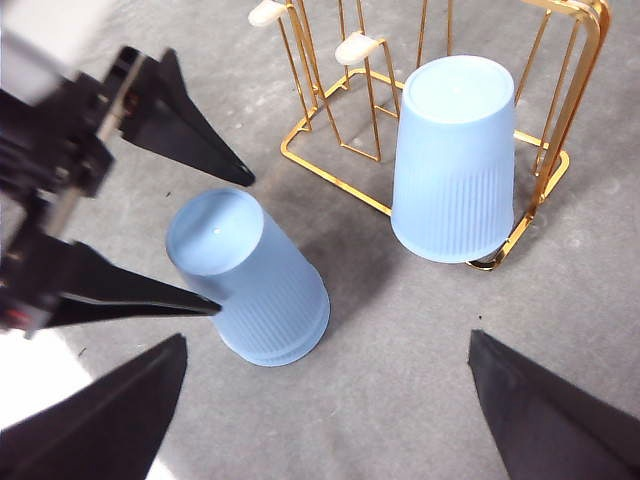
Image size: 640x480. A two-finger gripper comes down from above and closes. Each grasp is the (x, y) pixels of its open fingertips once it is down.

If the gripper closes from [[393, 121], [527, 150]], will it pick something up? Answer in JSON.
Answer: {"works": true}

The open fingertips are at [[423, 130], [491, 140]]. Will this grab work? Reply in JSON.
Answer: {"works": false, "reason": "too_narrow"}

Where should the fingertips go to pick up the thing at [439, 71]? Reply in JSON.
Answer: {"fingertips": [[379, 149], [534, 152]]}

